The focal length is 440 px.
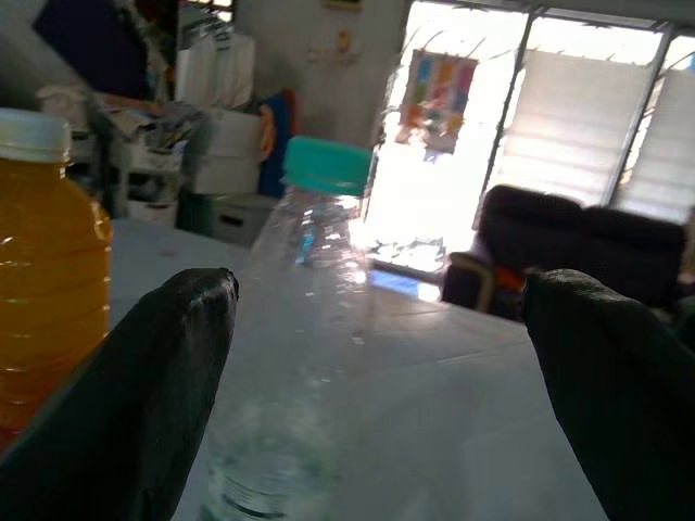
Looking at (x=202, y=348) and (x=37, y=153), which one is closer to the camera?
(x=202, y=348)

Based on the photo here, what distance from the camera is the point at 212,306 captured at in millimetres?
84

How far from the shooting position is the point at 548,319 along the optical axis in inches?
3.48

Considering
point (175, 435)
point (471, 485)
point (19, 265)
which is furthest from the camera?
point (471, 485)

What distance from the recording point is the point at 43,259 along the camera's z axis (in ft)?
0.554

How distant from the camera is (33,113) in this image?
6.59 inches

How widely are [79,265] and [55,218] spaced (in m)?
0.021

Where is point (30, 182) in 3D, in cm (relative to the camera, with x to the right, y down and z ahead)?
(-12.2, -2.7, 16.7)

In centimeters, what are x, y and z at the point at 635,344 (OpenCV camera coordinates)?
(4.3, 1.4, 6.6)

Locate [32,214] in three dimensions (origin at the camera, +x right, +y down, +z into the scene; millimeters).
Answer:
(-121, -15, 166)

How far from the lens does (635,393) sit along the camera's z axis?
64 millimetres

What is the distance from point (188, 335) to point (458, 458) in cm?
30.4

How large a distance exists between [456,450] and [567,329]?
0.931 ft

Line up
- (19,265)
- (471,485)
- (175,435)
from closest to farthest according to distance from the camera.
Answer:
1. (175,435)
2. (19,265)
3. (471,485)

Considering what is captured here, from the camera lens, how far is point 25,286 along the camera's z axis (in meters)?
0.167

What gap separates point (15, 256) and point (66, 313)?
1.15 inches

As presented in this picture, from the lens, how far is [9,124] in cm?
16.3

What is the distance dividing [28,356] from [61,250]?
1.76 inches

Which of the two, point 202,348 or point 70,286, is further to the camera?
point 70,286

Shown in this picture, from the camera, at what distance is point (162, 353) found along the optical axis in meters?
0.063

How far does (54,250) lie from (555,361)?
179 mm

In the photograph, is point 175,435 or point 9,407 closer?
point 175,435

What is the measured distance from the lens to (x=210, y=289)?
0.276 ft
